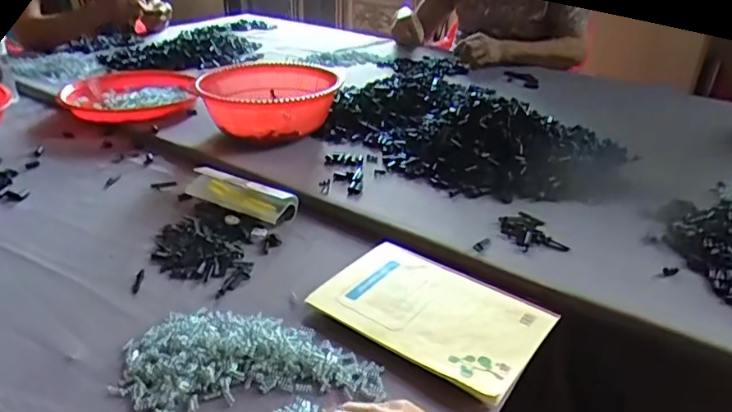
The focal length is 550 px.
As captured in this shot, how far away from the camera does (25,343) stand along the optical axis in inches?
19.86

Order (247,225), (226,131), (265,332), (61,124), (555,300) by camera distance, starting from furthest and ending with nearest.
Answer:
(61,124)
(226,131)
(247,225)
(555,300)
(265,332)

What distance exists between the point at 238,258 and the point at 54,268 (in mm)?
201

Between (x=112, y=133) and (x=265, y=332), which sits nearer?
(x=265, y=332)

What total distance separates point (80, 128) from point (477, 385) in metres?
0.849

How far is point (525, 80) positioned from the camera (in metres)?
1.240

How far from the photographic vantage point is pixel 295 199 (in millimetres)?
706

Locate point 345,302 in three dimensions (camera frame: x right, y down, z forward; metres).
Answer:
(-0.021, 0.095, 0.541)

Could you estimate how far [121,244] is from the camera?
65.8 centimetres

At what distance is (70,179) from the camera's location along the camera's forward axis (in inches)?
32.50

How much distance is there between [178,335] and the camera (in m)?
0.492

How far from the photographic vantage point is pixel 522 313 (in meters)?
0.535

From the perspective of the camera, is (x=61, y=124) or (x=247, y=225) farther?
(x=61, y=124)

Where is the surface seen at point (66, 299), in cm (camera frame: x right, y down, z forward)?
(-30.9, 9.6, 56.8)

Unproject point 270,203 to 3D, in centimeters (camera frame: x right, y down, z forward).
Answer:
(-12.6, -0.3, 72.4)

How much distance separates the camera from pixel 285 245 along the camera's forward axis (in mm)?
659

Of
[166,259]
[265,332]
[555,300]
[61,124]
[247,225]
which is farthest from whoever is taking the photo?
[61,124]

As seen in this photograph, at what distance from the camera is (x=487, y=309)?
534 mm

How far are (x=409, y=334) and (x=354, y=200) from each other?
26.0 cm

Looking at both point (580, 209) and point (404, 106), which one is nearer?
point (580, 209)

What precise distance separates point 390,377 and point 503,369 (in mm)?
97

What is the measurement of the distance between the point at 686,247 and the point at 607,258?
0.086 meters

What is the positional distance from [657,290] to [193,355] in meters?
0.467
